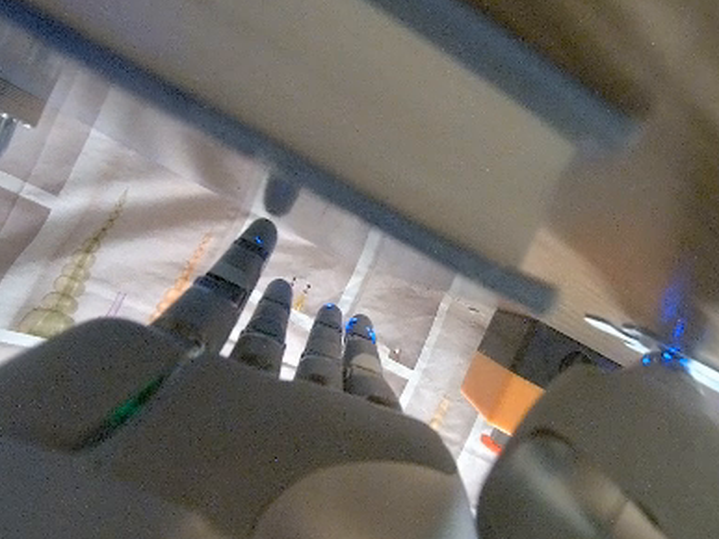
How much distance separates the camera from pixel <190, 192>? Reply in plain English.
The range from the camera to pixel <190, 192> is 58.0 centimetres.
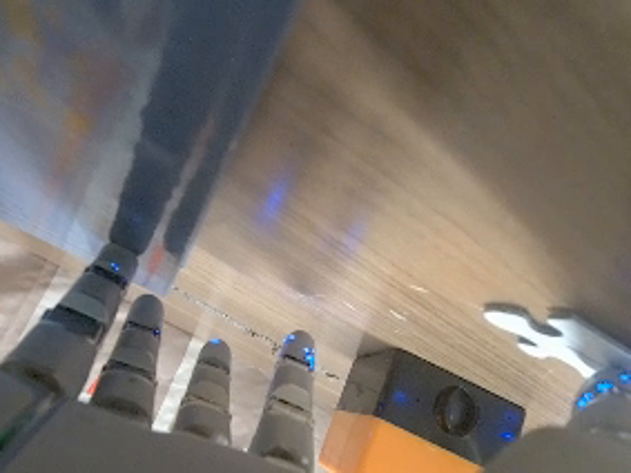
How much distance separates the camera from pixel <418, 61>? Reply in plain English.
The range from the camera to pixel <418, 61> is 8.0 centimetres.
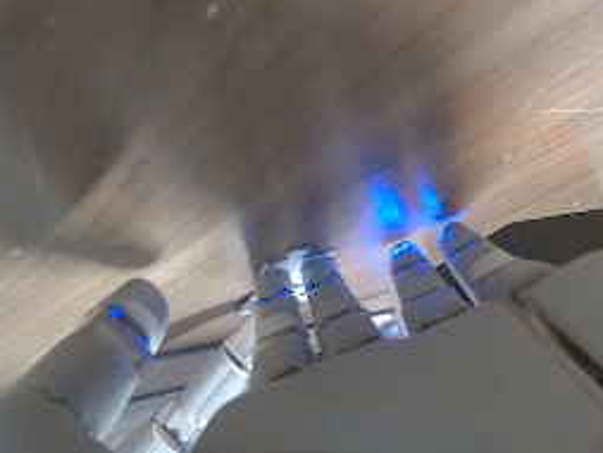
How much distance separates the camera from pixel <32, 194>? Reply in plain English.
The range from the camera to pixel <32, 194> is 11.1 centimetres.
